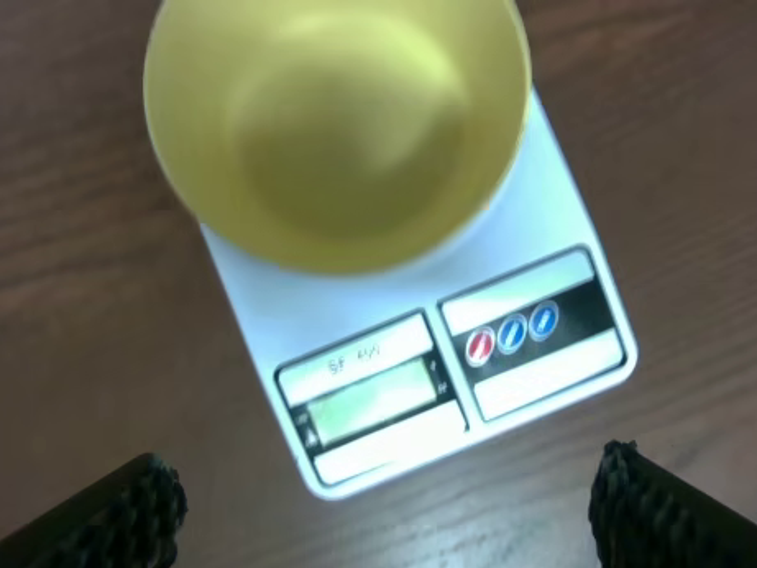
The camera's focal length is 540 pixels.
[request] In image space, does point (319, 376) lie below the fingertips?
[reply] Nope.
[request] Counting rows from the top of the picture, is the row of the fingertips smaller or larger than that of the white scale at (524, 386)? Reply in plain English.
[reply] The row number is larger for the fingertips.
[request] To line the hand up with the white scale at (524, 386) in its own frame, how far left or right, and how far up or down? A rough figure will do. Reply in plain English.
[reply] You'd move 0.06 meters to the right and 0.06 meters down.
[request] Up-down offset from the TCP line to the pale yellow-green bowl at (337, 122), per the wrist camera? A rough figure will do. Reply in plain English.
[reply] Just 0.04 meters up.
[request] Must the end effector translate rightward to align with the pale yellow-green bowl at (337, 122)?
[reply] Nope.
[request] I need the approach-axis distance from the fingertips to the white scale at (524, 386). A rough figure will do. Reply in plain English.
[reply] Still 0.12 meters.
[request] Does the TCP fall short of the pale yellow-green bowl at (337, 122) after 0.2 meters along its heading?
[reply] Nope.
